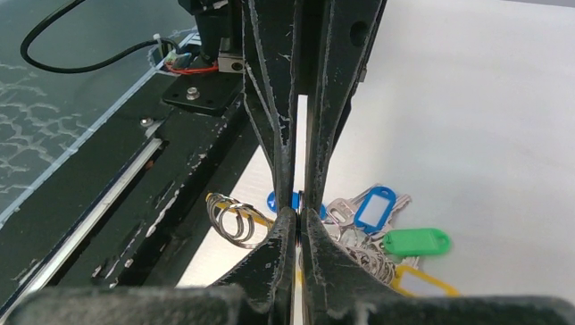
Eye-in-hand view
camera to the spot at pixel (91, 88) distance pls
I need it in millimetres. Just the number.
429

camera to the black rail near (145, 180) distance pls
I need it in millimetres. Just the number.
334

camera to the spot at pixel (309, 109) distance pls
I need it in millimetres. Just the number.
166

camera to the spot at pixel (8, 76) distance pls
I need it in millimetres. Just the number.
460

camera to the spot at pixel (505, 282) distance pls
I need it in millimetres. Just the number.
249

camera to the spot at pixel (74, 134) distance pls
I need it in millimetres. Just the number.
379

